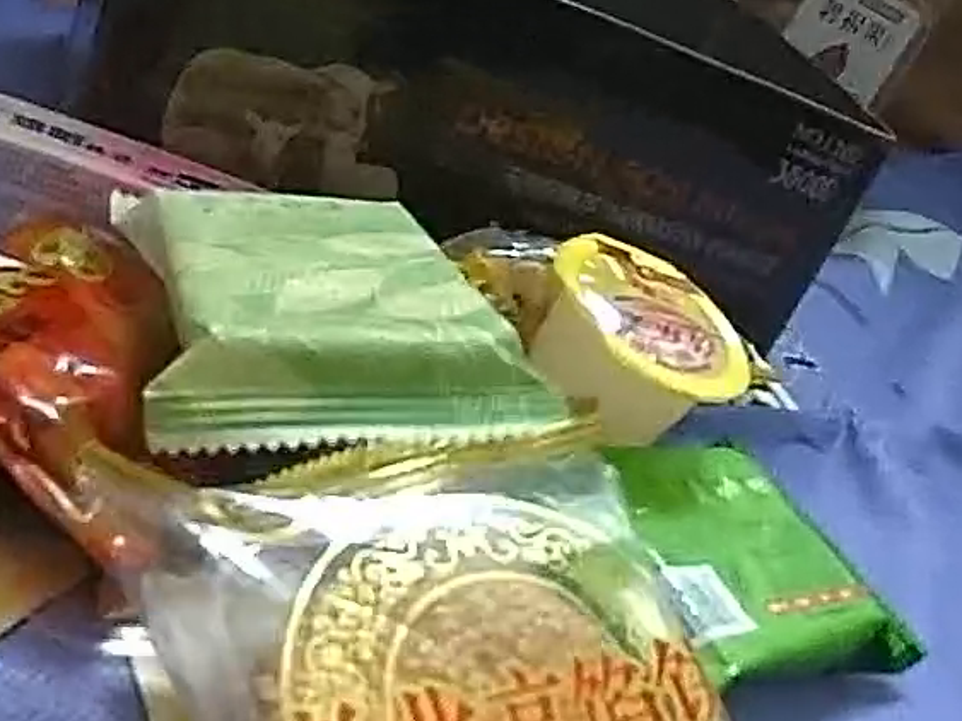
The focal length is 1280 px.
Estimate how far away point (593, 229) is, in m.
0.312
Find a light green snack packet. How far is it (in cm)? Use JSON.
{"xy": [328, 328], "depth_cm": 19.9}
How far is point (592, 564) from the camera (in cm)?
17.9
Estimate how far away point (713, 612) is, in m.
0.235
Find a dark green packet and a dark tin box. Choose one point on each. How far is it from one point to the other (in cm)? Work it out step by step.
Dark green packet: at (766, 592), depth ≈ 24.5 cm
Dark tin box: at (310, 12), depth ≈ 26.1 cm
Gap across the image ≈ 15.4 cm
Depth gap = 26.1 − 24.5 = 1.6 cm
Straight-line distance = √(gap across the image² + depth gap²) = √(15.4² + 1.6²) = 15.5 cm
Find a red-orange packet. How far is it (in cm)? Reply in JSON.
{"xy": [35, 337], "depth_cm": 19.6}
